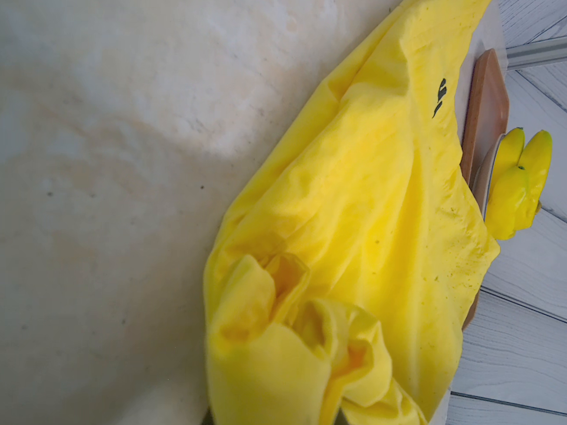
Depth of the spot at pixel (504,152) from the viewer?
43.6 centimetres
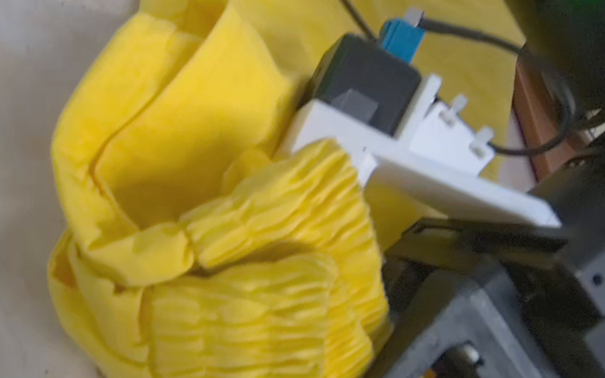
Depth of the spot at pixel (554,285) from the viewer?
16.7 centimetres
